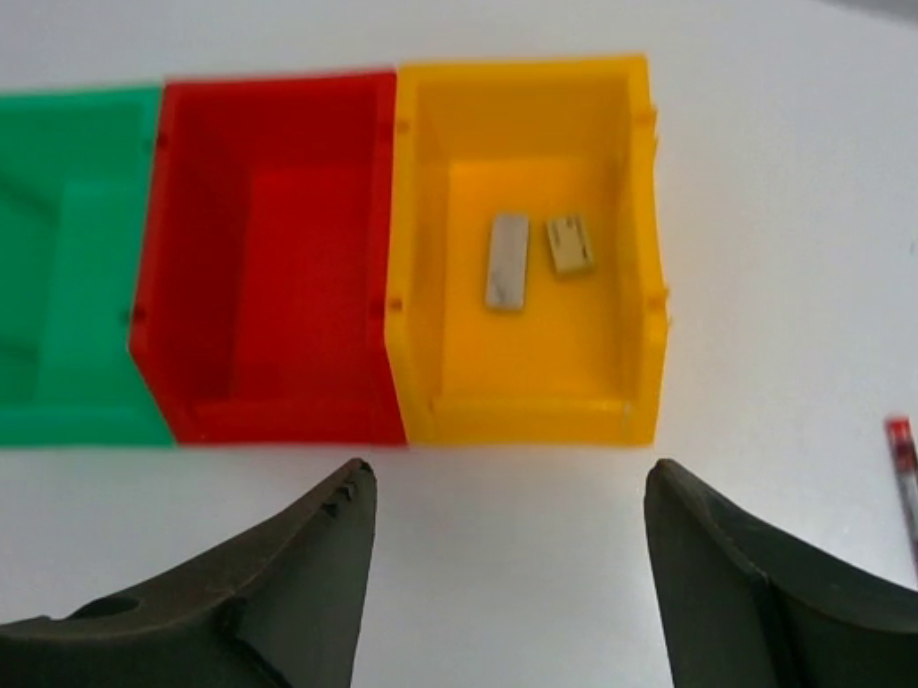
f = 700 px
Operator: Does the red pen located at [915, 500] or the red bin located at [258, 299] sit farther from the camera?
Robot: The red bin
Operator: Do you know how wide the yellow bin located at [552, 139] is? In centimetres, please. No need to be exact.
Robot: Approx. 12 cm
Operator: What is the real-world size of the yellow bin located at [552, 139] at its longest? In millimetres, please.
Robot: Approx. 179 mm
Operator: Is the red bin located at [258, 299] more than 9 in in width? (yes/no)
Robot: No
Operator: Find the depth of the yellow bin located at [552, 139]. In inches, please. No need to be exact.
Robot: Approx. 15 in
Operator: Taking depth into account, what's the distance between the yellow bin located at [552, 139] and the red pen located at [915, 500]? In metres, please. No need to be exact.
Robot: Approx. 0.26 m
